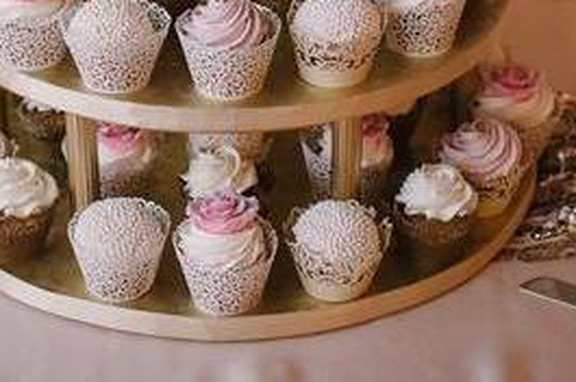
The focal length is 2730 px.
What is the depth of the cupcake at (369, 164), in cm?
204.8
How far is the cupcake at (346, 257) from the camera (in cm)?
197.5
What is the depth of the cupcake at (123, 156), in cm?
204.2
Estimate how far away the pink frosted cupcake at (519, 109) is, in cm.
212.9
